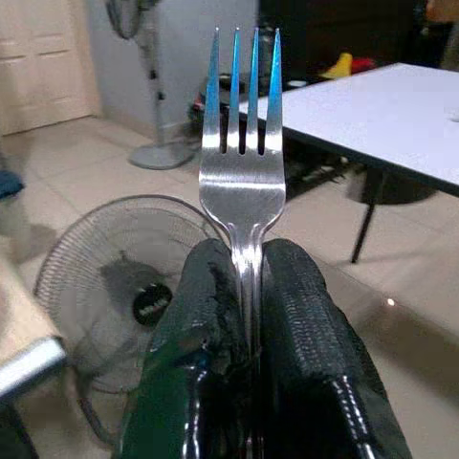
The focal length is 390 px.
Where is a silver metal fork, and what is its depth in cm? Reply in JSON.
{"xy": [243, 190], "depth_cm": 10.9}
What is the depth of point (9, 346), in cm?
29.7
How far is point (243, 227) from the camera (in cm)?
10.3
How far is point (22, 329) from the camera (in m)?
0.310
